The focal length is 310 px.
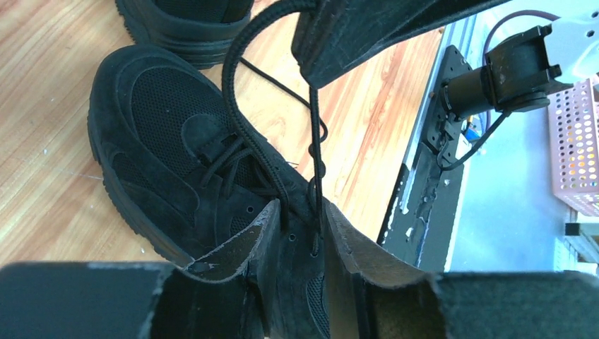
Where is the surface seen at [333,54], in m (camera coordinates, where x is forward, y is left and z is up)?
(0.088, -0.008, 0.034)

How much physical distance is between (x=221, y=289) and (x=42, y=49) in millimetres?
250

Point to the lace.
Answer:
(240, 120)

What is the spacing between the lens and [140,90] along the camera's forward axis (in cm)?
17.7

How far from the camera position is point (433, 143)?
0.426 metres

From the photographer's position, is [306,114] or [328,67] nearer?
[328,67]

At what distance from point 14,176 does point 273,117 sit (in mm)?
193

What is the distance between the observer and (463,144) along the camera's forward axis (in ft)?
1.583

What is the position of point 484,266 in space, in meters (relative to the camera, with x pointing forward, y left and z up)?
(0.462, -0.274, -0.144)

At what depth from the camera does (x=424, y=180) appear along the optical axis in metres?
0.415

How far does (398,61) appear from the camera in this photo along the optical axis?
422 millimetres

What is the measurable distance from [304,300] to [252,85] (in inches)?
7.80

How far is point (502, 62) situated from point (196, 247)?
1.323 feet

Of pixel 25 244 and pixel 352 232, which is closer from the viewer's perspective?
pixel 352 232

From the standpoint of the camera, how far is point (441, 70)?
473 millimetres

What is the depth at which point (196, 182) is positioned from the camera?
179 millimetres

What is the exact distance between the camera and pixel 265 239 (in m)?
0.096

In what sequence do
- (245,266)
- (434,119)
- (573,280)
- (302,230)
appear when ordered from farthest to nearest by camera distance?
(434,119), (302,230), (245,266), (573,280)
